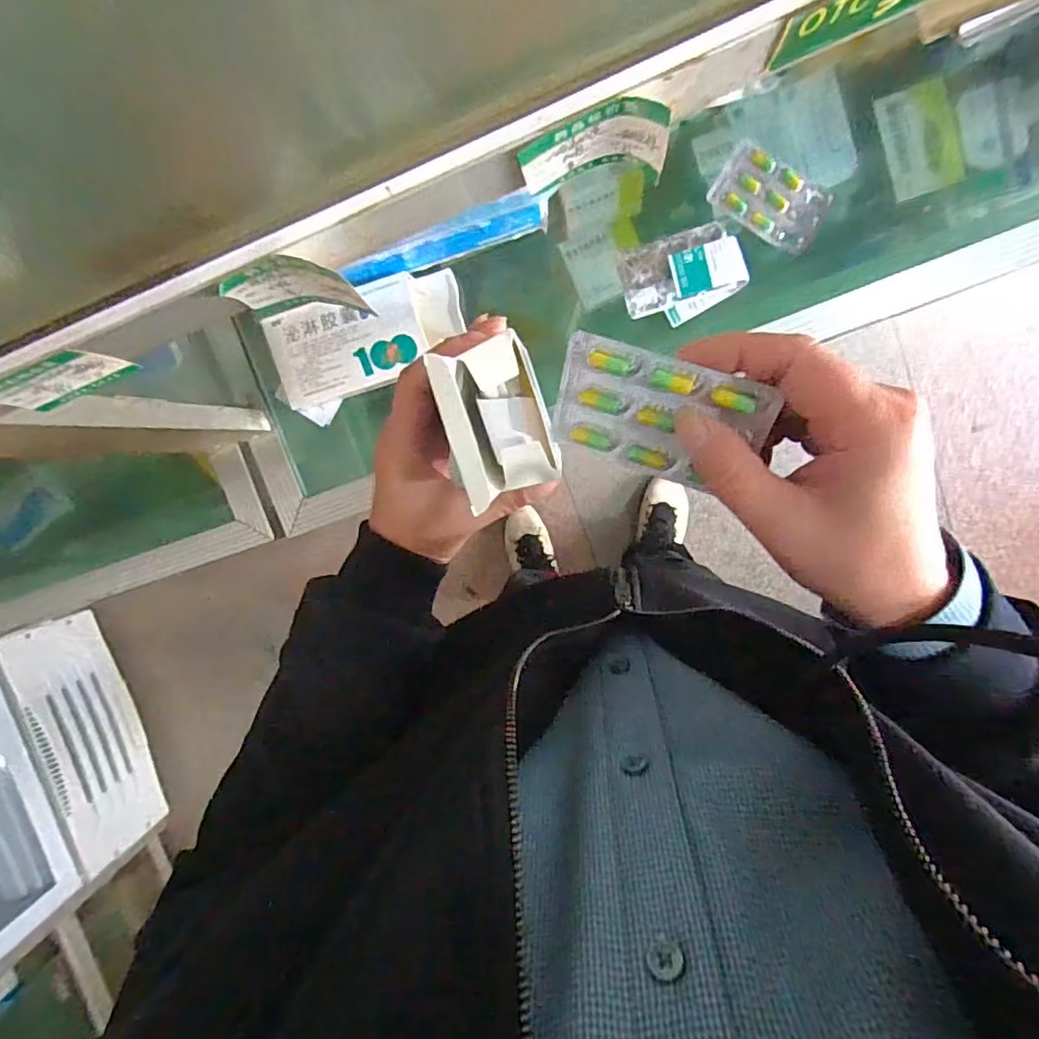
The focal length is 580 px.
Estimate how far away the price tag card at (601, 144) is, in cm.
22.6
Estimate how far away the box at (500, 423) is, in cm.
28.8
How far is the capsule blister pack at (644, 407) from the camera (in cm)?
25.6
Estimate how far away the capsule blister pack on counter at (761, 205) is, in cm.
48.0
